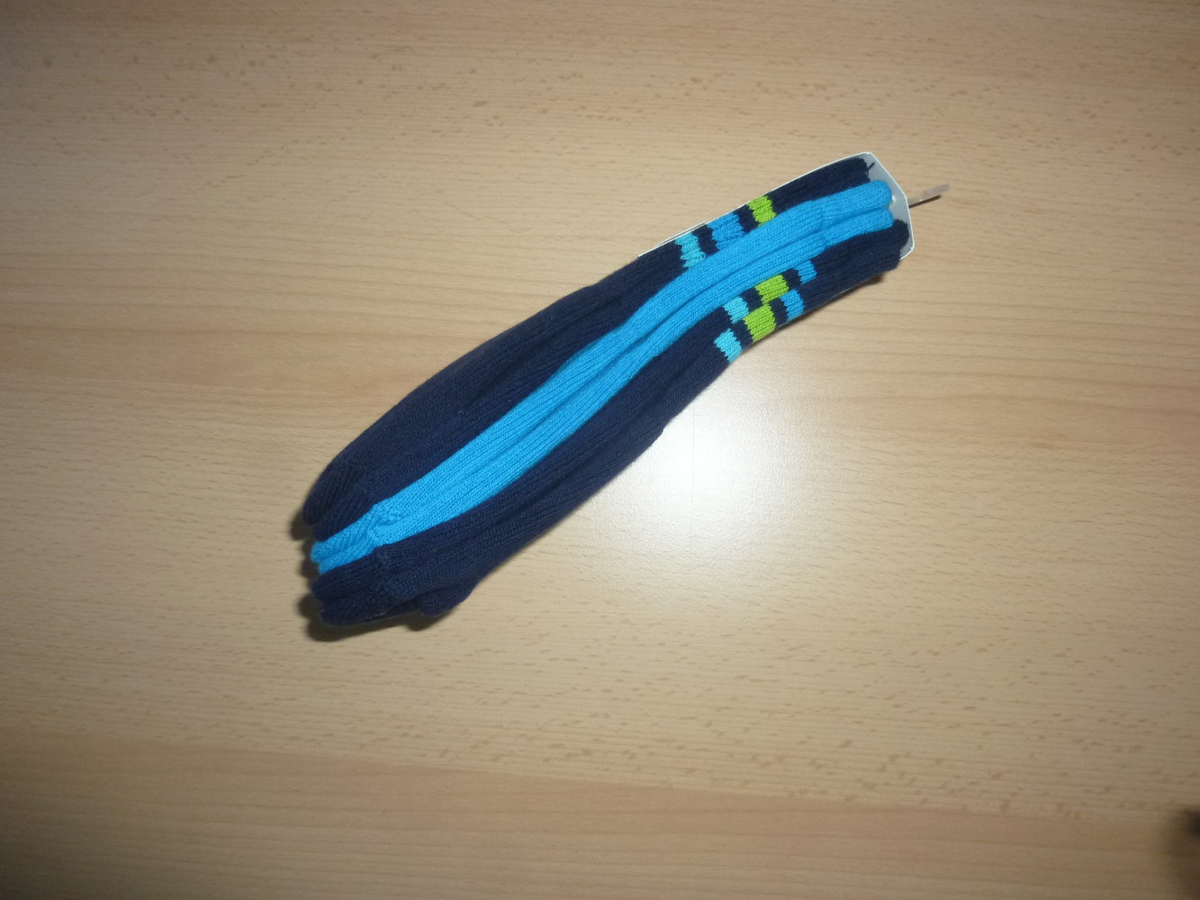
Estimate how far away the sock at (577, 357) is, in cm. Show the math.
Edges: (323, 575), (884, 168)
True size ≈ 31.4 cm
Apparent size = √((884 - 323)² + (575 - 168)²) = 693 px
Focal length ≈ 870 px
Distance from the camera = focal length · true size / apparent size = 870 · 31.4 / 693 = 39.4 cm
